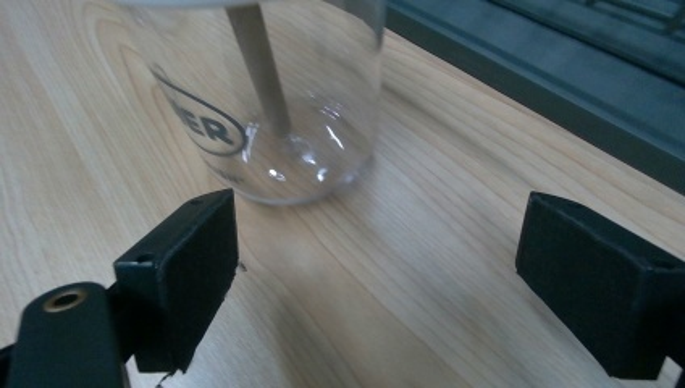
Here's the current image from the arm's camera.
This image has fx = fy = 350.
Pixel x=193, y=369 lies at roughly 109 millimetres from the camera.
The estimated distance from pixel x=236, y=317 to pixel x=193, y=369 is 19 millimetres.
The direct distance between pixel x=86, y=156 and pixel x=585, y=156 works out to 220 millimetres.
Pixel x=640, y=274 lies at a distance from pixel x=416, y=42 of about 165 millimetres.
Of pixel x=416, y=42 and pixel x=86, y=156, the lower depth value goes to pixel x=86, y=156.
